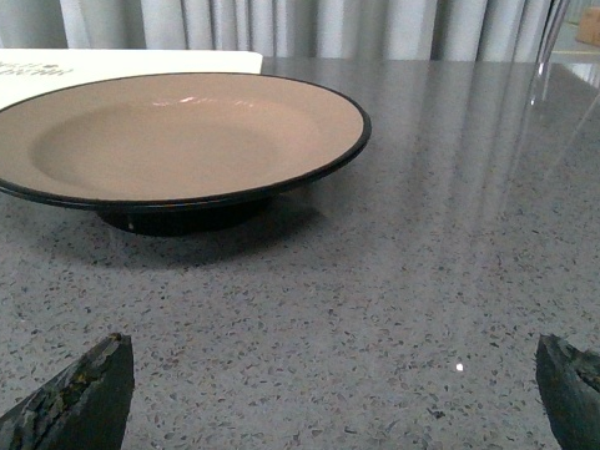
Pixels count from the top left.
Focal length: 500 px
Operator: Let me check the distance from point (296, 16) to the plate at pixel (166, 138).
Robot: 41.2cm
Operator: The plate at pixel (166, 138) — depth?
Robot: 34.3cm
Operator: Please identify which of point (296, 16) and point (102, 348) is nearest the camera.
Robot: point (102, 348)
Operator: Give the 3D distance separating point (313, 301) and point (427, 283).
Robot: 5.6cm
Operator: Tell me the depth offset from point (99, 323) to point (427, 283).
Robot: 3.4cm
Operator: Determine whether point (483, 337) is positioned at a distance of less than 9cm from the camera.
Robot: no
